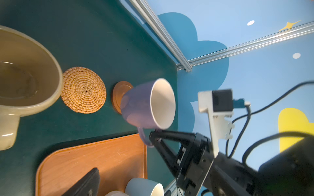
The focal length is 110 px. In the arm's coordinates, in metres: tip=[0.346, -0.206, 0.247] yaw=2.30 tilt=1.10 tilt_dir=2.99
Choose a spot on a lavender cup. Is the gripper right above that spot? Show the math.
Lavender cup: pixel (139, 104)
Going straight down, the gripper lands at: (56, 144)
Offset right in the image ≈ 0.056 m
Offset up in the image ≈ 0.067 m
Image right, in the arm's axes = (cos(yaw), sin(yaw)) = (cos(2.30), sin(2.30)) = (-0.666, 0.746)
Image up, in the arm's axes = (-sin(yaw), cos(yaw)) = (-0.746, -0.666)
Move = offset right × image right + offset up × image up = 0.056 × (-0.666, 0.746) + 0.067 × (-0.746, -0.666) = (-0.087, -0.003) m
Target = tip + move = (0.346, -0.206) + (-0.087, -0.003) = (0.259, -0.209) m
Length of the move = √((-0.087)² + (-0.003)²) = 0.087 m
Lined up (within 0.02 m)? 0.087 ≥ 0.02, so no
